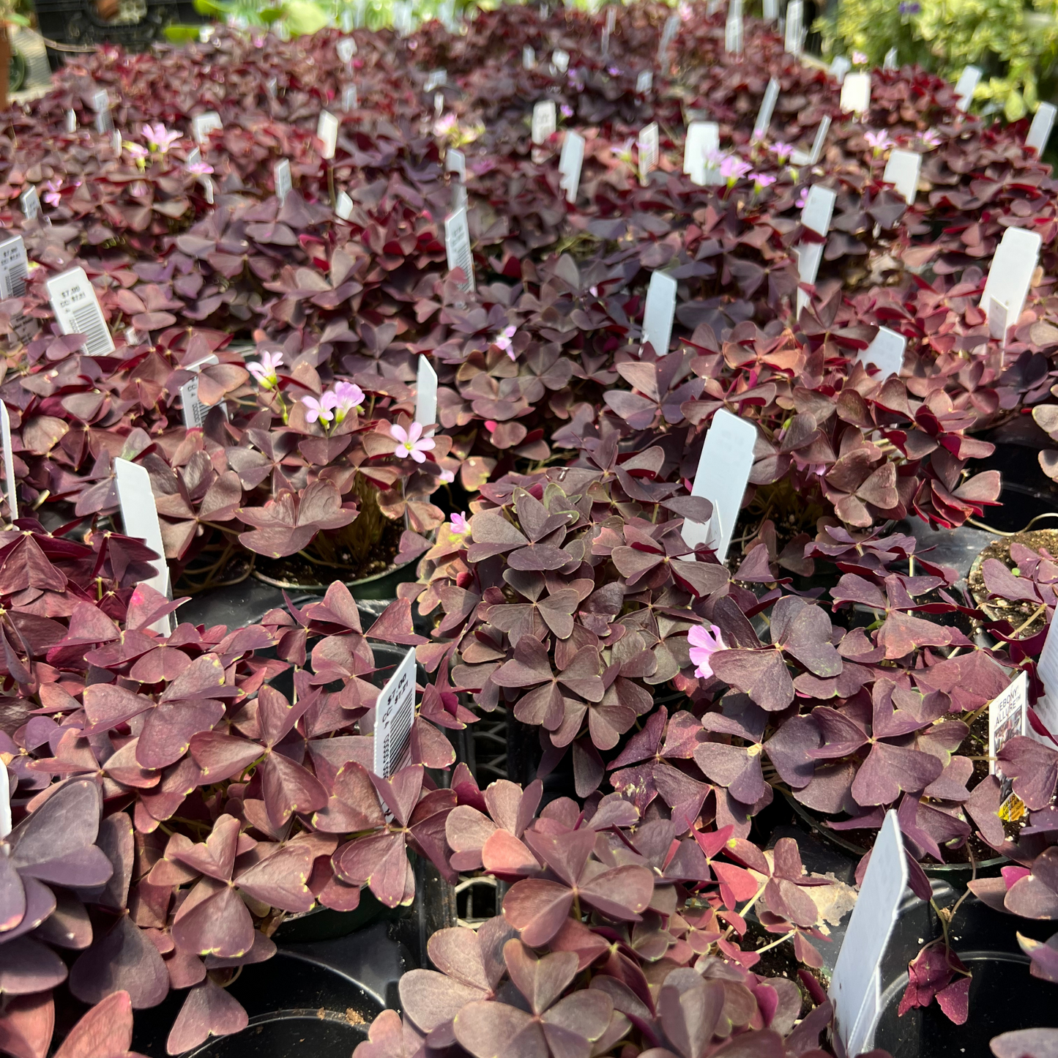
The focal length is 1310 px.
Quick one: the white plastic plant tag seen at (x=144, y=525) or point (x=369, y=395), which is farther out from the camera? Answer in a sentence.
From the camera's viewpoint, the farther of point (x=369, y=395) and the white plastic plant tag seen at (x=144, y=525) is point (x=369, y=395).
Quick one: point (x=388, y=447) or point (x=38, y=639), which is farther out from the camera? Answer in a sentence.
From the camera's viewpoint, the farther of point (x=38, y=639) and point (x=388, y=447) is point (x=388, y=447).
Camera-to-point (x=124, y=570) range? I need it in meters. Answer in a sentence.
From the lens, point (x=124, y=570) is about 0.681 m away.
